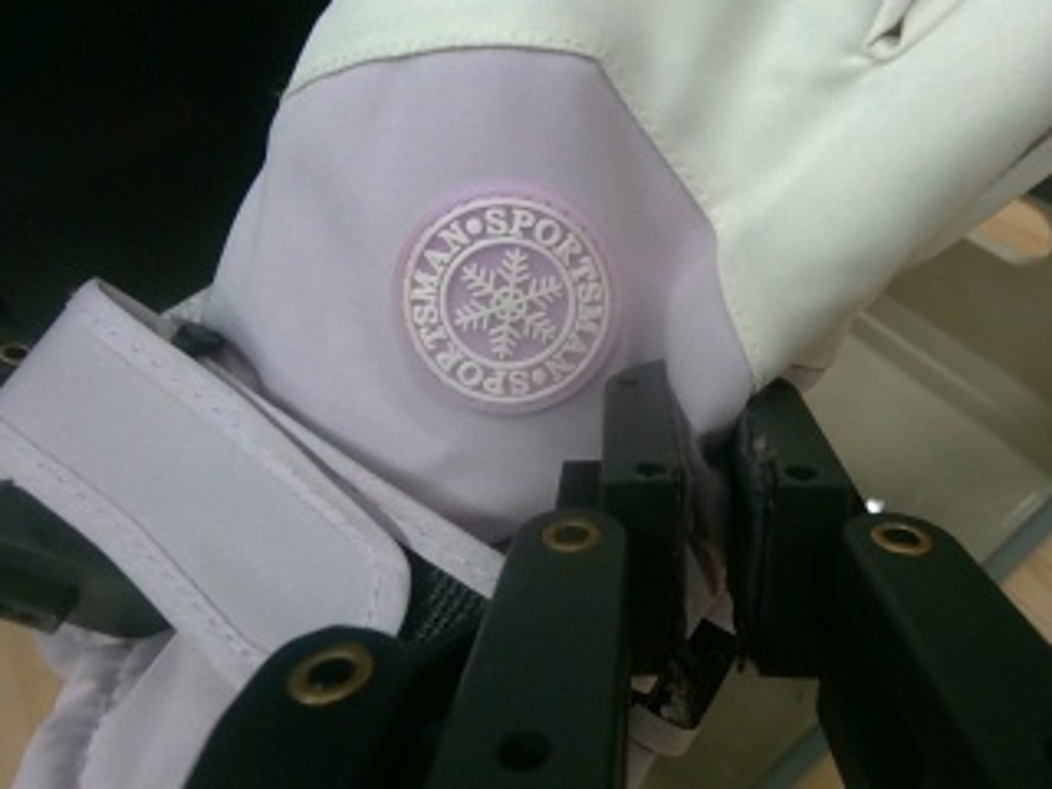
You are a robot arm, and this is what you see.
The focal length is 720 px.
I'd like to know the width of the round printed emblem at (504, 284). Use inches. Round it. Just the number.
1
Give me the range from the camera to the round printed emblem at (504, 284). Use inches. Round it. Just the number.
3
